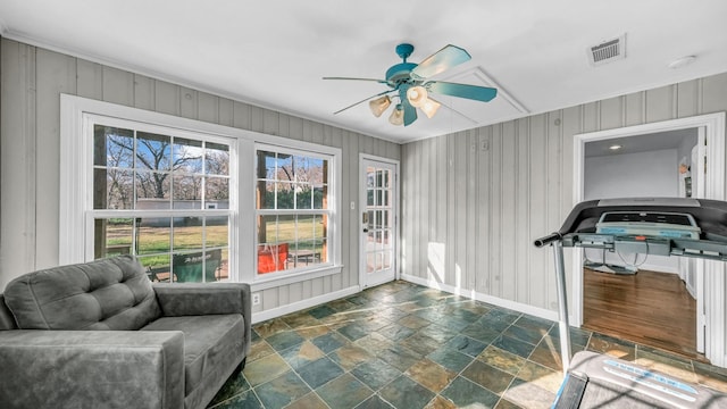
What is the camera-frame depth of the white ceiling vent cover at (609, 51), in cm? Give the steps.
Edges: (589, 57), (626, 45)
Real size parallel to the image plane ≈ 28.0 cm
Size in pixels = √((626 − 589)² + (57 − 45)²) = 39 px
Focal length ≈ 280 px
Distance = focal length × real size ÷ size in pixels = 280 × 28.0 ÷ 39 = 201.0 cm
